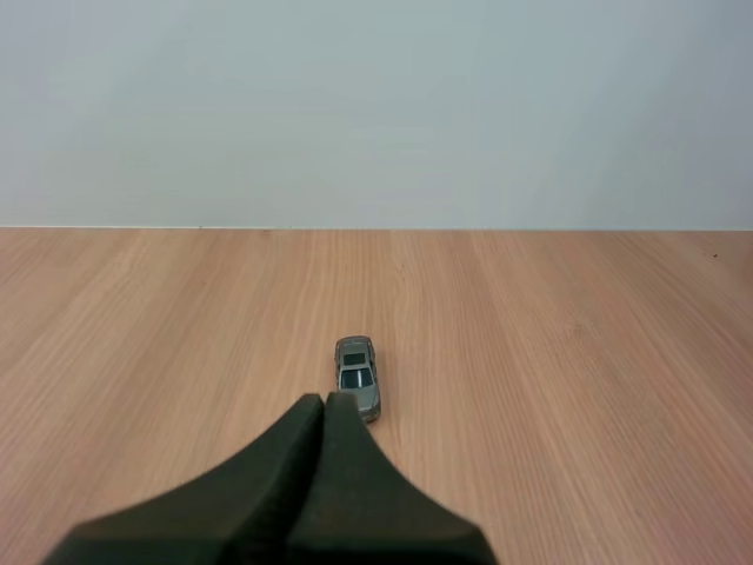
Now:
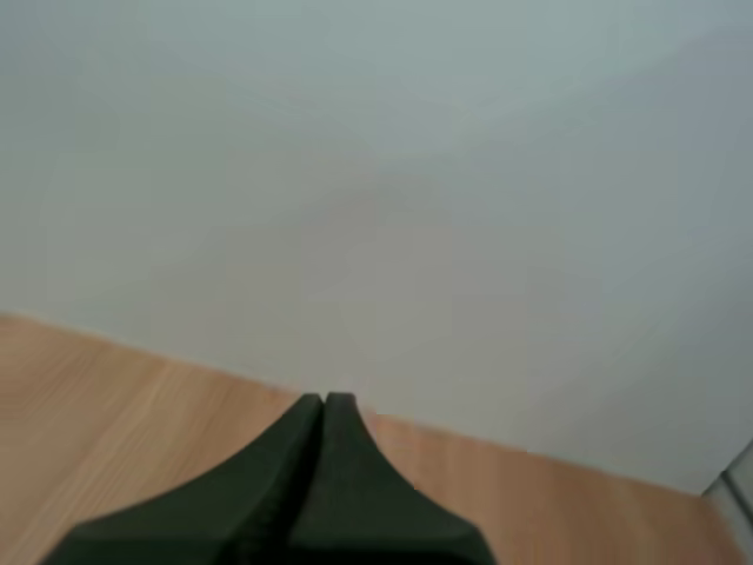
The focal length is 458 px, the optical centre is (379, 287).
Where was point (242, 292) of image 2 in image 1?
[195, 109]
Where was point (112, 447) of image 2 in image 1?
[89, 302]
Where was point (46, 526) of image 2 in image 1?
[26, 373]
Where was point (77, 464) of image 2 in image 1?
[51, 321]
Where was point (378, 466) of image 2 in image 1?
on the gripper
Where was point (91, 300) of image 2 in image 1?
[31, 178]
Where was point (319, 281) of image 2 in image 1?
[277, 66]
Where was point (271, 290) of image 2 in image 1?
[226, 96]
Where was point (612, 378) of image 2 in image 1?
[637, 102]
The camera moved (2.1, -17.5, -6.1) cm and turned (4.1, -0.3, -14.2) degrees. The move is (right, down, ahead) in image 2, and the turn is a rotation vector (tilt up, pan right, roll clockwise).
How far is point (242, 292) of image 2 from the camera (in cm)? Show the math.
Match in image 1: (195, 109)
Lens distortion: small
With the camera's turn undone = (195, 109) rotated by (-4.1, 0.3, 14.2) degrees = (247, 108)
Shift in y = 108 - 292 = -184 px
Pixels from centre = 108 - 287 = -179 px
Depth = (focal length × move down - pixels from centre × move ahead) / shift = (458 × (-17.5) - (-179) × (-6.1)) / (-184) = (-8015 - 1091.9) / (-184) = -9106.9 / (-184) = 49.5 cm
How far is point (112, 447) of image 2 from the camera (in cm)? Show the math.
Match in image 1: (89, 302)
Lens distortion: small
With the camera's turn undone = (89, 302) rotated by (-4.1, 0.3, 14.2) degrees = (94, 263)
Shift in y = 263 - 447 = -184 px
Pixels from centre = 263 - 287 = -24 px
Depth = (focal length × move down - pixels from centre × move ahead) / shift = (458 × (-17.5) - (-24) × (-6.1)) / (-184) = (-8015 - 146.4) / (-184) = -8161.4 / (-184) = 44.4 cm
